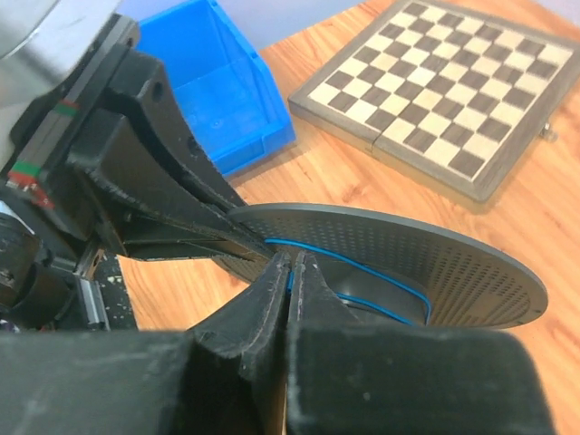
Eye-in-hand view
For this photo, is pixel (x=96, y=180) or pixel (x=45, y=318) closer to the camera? Pixel (x=96, y=180)
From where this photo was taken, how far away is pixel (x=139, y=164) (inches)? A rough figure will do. 5 inches
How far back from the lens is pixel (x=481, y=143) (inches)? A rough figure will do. 17 inches
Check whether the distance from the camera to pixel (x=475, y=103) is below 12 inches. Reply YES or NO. NO
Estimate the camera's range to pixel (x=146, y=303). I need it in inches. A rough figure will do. 17 inches
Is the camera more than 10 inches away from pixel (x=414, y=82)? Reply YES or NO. YES
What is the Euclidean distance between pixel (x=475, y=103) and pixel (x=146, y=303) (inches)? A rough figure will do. 18 inches
